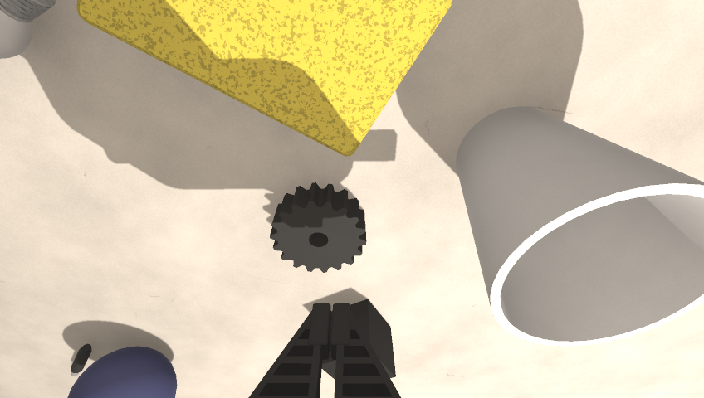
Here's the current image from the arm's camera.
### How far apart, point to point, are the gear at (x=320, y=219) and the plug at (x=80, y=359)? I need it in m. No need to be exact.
0.24 meters

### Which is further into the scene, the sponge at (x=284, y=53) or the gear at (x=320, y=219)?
the gear

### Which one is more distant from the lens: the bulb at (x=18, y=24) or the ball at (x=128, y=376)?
the ball

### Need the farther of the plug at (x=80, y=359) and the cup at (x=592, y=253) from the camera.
the plug

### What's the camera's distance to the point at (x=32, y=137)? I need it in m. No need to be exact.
0.15 meters

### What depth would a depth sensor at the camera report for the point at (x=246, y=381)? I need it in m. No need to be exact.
0.29 meters

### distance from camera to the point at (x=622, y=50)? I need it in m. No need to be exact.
0.13 meters

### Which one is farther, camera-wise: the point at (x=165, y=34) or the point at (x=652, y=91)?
the point at (x=652, y=91)

